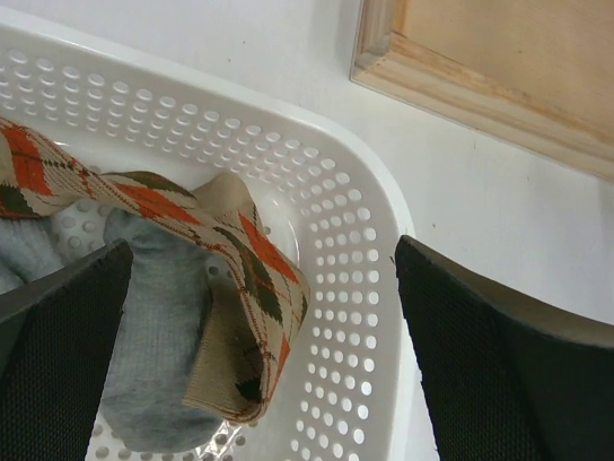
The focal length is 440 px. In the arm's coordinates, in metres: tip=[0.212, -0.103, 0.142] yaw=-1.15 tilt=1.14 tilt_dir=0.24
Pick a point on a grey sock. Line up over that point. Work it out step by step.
Grey sock: at (166, 305)
Going straight down, the gripper lands at: (192, 265)
Error right in the image ≈ -0.013 m
Error up in the image ≈ -0.023 m
Image right, in the arm's axes = (cos(yaw), sin(yaw)) = (cos(-1.15), sin(-1.15)) = (0.408, -0.913)
Image up, in the arm's axes = (-sin(yaw), cos(yaw)) = (0.913, 0.408)
Move = error right * image right + error up * image up = -0.013 * (0.408, -0.913) + (-0.023) * (0.913, 0.408) = (-0.026, 0.002) m
New position = tip + move = (0.212, -0.103) + (-0.026, 0.002) = (0.186, -0.101) m
Distance to move = sqrt((-0.026)^2 + 0.002^2) = 0.026 m
Already lined up (within 0.02 m)? 0.026 >= 0.02, so no
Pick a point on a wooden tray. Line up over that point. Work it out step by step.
Wooden tray: at (490, 31)
Going straight down, the gripper lands at: (192, 265)
Error right in the image ≈ 0.273 m
Error up in the image ≈ 0.219 m
Image right, in the arm's axes = (cos(yaw), sin(yaw)) = (cos(-1.15), sin(-1.15)) = (0.408, -0.913)
Image up, in the arm's axes = (-sin(yaw), cos(yaw)) = (0.913, 0.408)
Move = error right * image right + error up * image up = 0.273 * (0.408, -0.913) + 0.219 * (0.913, 0.408) = (0.311, -0.160) m
New position = tip + move = (0.212, -0.103) + (0.311, -0.160) = (0.523, -0.263) m
Distance to move = sqrt(0.311^2 + (-0.160)^2) = 0.350 m
Already lined up (within 0.02 m)? 0.350 >= 0.02, so no
